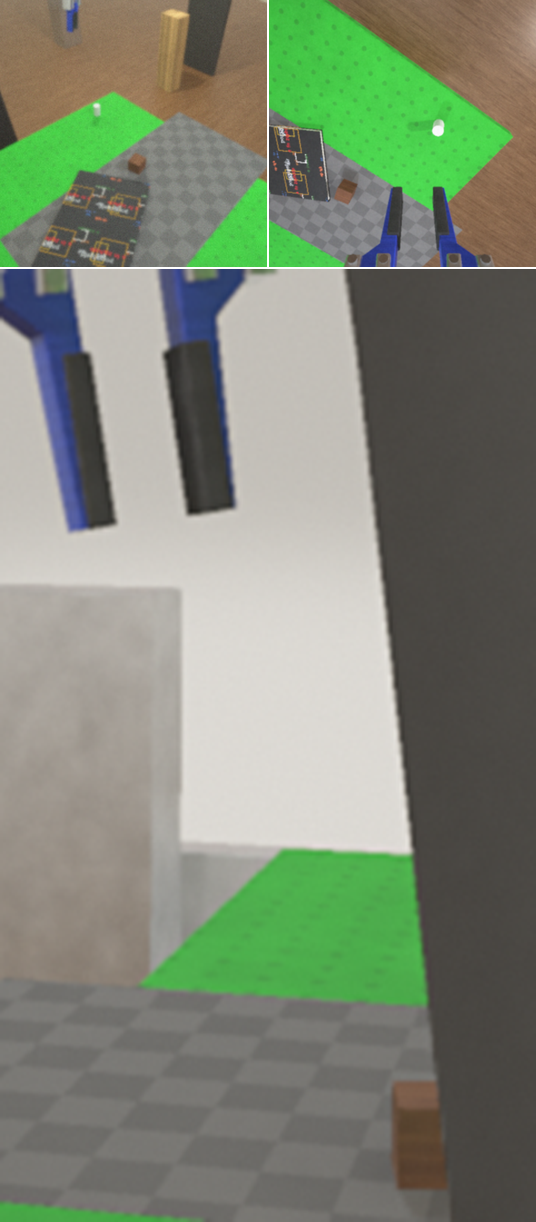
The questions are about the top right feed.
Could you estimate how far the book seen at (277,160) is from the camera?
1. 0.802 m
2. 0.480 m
2. 0.480 m

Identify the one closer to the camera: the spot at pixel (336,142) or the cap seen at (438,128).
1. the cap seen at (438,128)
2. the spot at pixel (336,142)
1. the cap seen at (438,128)

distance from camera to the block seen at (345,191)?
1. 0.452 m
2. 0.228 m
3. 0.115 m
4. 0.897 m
1. 0.452 m

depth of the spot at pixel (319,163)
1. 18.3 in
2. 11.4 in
1. 18.3 in

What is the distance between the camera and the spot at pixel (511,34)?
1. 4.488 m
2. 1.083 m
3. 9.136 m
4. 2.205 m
2. 1.083 m

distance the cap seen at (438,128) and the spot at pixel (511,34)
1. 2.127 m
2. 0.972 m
2. 0.972 m

